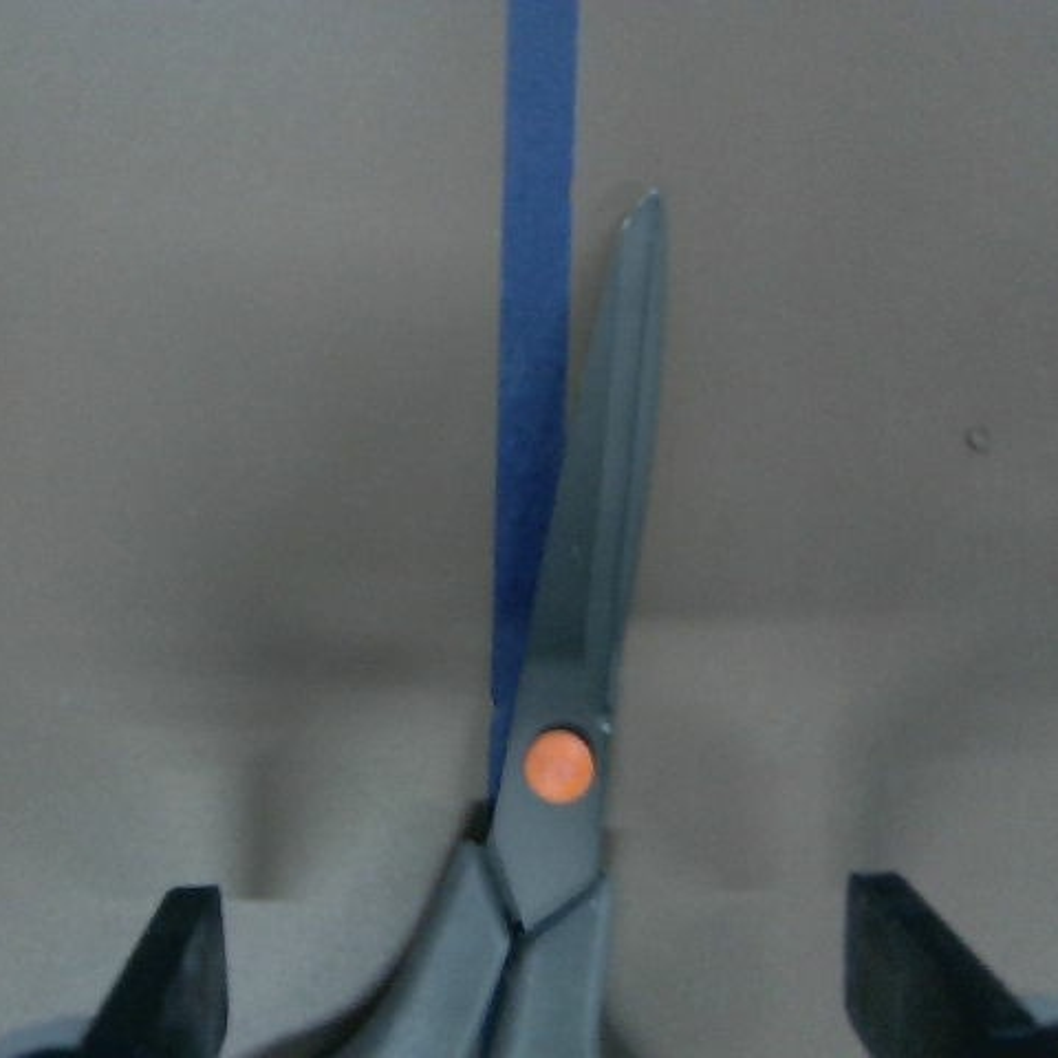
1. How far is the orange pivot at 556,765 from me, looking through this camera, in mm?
around 144 mm
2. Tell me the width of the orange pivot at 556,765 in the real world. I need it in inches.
around 0.4 in
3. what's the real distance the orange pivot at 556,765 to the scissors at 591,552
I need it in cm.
around 3.1 cm
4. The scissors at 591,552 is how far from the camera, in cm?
around 14.5 cm
